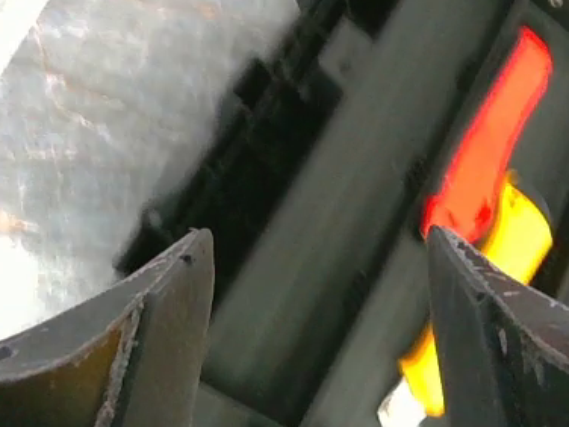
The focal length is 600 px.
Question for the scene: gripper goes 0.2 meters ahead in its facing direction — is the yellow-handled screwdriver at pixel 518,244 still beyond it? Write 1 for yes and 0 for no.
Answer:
0
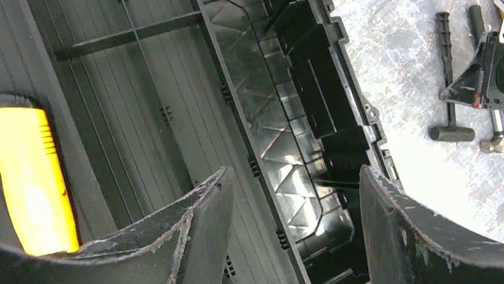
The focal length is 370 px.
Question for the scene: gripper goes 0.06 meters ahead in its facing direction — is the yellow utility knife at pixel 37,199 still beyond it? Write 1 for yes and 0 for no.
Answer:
0
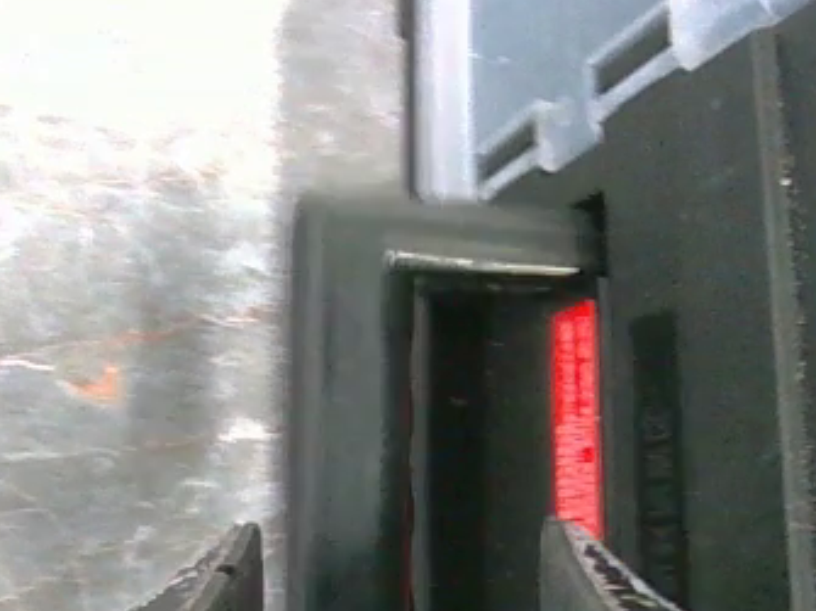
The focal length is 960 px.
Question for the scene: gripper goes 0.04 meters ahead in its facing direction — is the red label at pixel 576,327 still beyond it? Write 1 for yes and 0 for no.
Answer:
1
